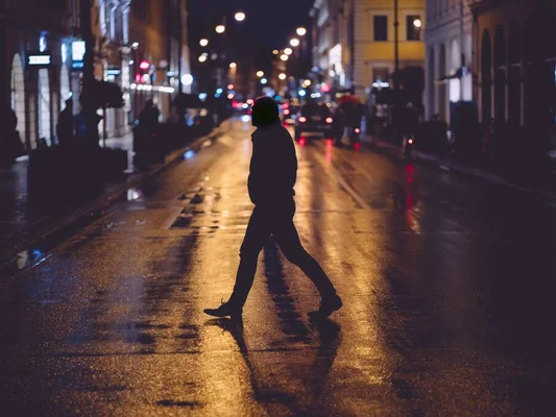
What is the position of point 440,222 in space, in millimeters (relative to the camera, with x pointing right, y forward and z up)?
(2421, 18698, -210)

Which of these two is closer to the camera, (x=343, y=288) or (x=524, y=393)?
(x=524, y=393)

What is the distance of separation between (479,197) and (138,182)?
8.79m

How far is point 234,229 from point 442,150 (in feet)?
78.4

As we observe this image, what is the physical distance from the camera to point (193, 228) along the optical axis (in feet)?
59.0

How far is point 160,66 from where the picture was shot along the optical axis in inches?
3093

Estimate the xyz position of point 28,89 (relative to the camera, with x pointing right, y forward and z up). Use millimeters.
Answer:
(-8256, 41479, 3956)

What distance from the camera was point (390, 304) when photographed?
1083cm

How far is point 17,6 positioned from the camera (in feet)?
129

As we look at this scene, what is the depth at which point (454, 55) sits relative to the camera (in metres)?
61.6

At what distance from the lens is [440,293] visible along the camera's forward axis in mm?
11493

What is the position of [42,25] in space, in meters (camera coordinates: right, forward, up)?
(-8.17, 43.39, 6.34)

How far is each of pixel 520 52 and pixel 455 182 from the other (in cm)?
1956

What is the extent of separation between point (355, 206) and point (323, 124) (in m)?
37.6

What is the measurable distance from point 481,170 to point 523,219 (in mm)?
11789

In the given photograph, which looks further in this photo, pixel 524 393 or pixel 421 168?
pixel 421 168

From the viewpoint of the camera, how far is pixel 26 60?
130 feet

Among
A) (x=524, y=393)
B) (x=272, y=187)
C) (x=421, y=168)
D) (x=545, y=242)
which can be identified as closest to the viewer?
(x=524, y=393)

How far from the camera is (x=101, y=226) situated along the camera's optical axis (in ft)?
61.0

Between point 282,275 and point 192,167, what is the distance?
23.7 meters

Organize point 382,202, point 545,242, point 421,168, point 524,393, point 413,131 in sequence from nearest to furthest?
point 524,393 < point 545,242 < point 382,202 < point 421,168 < point 413,131

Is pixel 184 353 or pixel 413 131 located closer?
pixel 184 353

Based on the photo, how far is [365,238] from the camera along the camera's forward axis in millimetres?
16528
